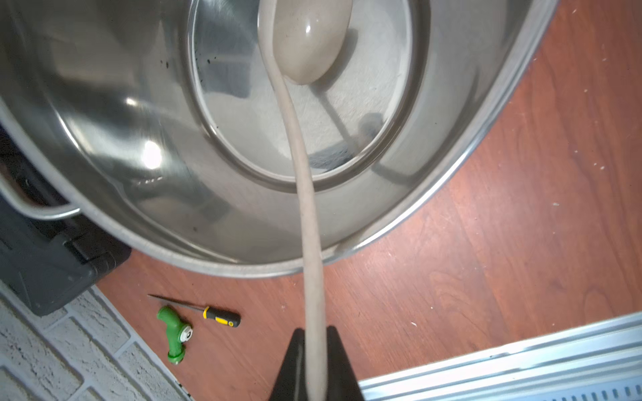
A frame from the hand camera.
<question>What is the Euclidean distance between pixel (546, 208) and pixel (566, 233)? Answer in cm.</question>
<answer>Somewhere around 4cm.</answer>
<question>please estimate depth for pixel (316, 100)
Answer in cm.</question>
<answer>It's roughly 24cm from the lens.</answer>
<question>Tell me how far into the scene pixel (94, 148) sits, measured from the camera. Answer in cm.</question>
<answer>I'd say 15cm.</answer>
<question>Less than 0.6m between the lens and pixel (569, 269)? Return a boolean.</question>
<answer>True</answer>
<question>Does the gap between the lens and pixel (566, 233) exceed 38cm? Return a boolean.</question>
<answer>False</answer>
